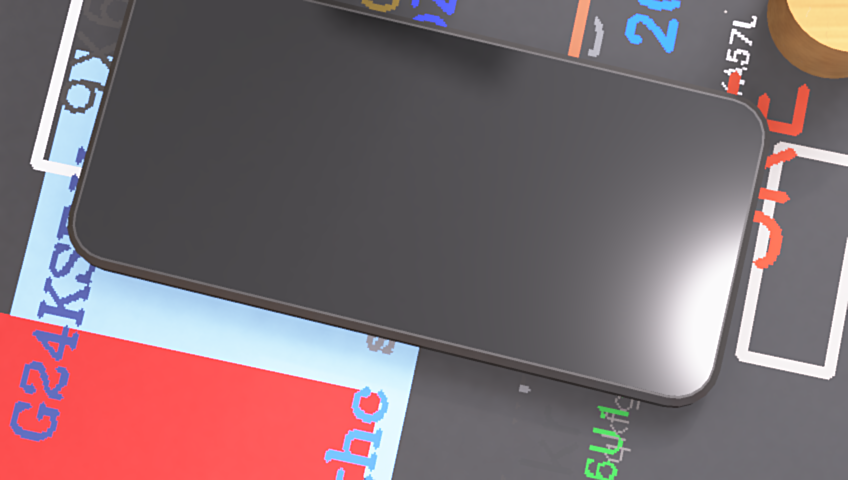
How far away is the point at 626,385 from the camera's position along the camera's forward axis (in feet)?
1.27

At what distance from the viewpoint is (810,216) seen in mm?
402

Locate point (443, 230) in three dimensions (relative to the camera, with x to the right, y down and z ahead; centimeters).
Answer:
(0.4, -0.2, 39.4)

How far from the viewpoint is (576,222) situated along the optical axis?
0.39 metres

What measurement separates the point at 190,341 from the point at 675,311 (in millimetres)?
104

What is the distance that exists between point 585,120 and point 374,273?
0.06 m

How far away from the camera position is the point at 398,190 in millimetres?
396

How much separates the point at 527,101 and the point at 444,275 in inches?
1.65

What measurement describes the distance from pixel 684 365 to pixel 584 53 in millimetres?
73

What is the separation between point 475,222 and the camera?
1.293ft

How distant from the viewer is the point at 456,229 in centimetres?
39.4

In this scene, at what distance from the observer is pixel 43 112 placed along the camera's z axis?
0.41 metres

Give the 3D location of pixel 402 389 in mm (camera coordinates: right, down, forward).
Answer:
(-5, 32, 397)

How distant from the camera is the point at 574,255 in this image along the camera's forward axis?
0.39 m

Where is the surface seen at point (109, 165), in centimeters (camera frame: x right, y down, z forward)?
(-6.8, -1.6, 39.8)

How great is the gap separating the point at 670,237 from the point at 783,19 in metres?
0.05

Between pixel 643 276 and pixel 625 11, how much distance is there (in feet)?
0.20

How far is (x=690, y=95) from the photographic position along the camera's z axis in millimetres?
398
